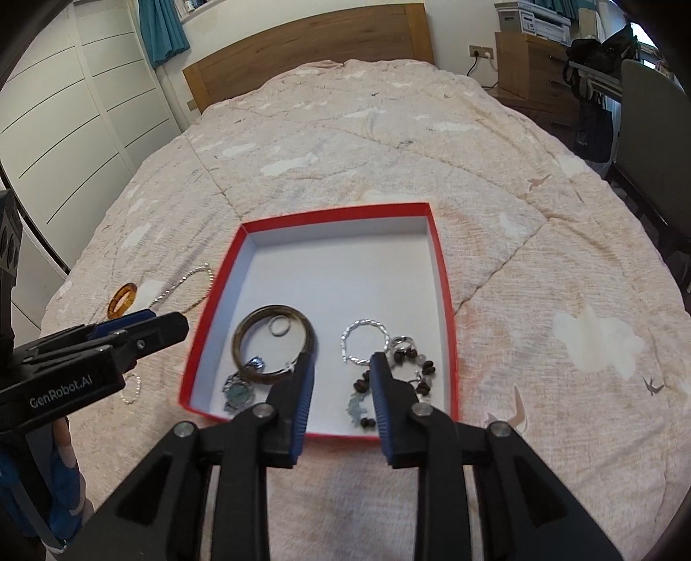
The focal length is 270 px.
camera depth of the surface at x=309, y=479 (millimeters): 148
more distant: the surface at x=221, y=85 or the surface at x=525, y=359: surface at x=221, y=85
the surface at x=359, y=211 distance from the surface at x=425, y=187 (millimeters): 125
